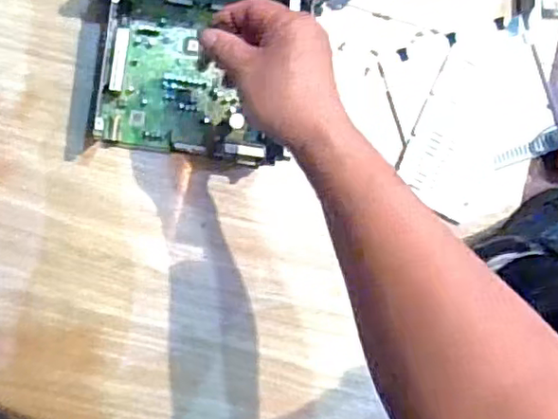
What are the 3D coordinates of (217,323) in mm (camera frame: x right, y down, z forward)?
(-68, 122, 655)

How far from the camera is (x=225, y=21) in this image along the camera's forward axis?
454mm

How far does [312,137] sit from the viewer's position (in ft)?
1.285

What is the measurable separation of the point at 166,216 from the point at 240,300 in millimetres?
120

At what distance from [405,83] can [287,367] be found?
0.335 metres

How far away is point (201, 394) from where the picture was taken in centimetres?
65.1

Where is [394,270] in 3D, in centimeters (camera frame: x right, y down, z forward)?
(6.2, 3.4, 36.1)

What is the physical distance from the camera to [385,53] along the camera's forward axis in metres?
0.687

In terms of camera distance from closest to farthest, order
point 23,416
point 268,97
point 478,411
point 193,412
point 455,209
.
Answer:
point 478,411
point 268,97
point 23,416
point 193,412
point 455,209

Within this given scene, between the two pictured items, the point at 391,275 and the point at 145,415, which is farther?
the point at 145,415

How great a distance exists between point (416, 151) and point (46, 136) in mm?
402

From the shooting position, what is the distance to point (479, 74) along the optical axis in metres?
0.726

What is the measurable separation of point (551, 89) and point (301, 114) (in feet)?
1.538

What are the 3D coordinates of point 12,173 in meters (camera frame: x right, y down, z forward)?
(-0.274, -0.035, 0.587)

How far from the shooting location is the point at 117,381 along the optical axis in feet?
2.043

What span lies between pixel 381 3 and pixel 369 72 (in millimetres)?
78

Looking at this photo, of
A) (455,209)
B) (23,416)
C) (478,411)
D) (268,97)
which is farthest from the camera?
(455,209)

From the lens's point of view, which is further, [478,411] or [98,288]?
[98,288]

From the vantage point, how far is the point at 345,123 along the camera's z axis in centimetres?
40.2

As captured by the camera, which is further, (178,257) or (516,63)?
(516,63)

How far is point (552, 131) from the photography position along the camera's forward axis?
2.441 feet

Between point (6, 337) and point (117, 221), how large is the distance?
0.163 meters

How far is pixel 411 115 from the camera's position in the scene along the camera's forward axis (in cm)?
69.8
